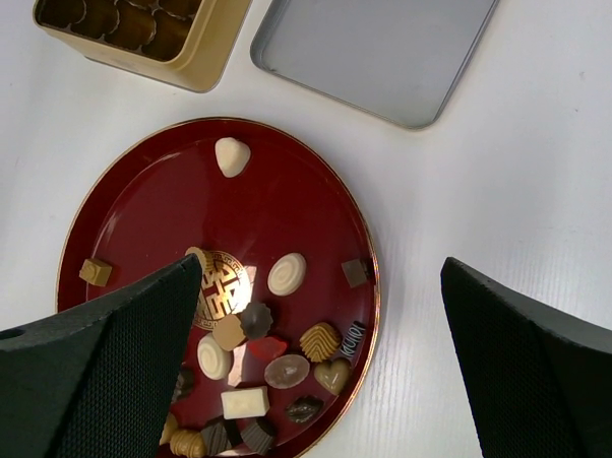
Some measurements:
[request] For alignment with the chocolate near x=301, y=411, is a left correction of the hand required?
1. No
2. Yes
[reply] 2. Yes
[request] How big is the gap between the gripper tips and the round dark-red plate near x=164, y=201?
1. 42.0 cm
2. 64.1 cm
3. 97.6 cm
4. 27.6 cm
[reply] 4. 27.6 cm
[request] Say the depth of the chocolate near x=301, y=411.
1. 122.7 cm
2. 31.0 cm
3. 61.7 cm
4. 244.4 cm
[reply] 2. 31.0 cm
